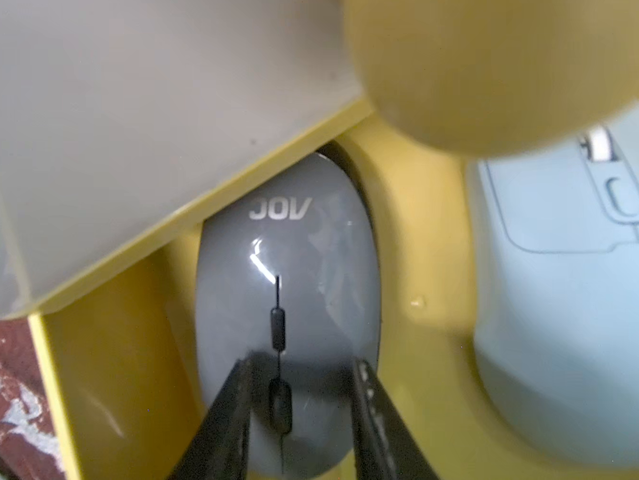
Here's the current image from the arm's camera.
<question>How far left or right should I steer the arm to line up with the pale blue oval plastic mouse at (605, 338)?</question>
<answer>Right 0.08 m.</answer>
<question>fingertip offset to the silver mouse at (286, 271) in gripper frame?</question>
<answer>Left 0.00 m; up 0.03 m; forward 0.01 m.</answer>
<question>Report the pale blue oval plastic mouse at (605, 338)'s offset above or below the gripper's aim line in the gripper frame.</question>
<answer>Up 0.02 m.</answer>
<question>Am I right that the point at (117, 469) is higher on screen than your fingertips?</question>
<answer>No.</answer>
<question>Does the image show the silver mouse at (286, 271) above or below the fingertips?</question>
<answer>Above.</answer>
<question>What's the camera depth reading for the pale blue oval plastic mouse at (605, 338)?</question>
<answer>0.08 m.</answer>
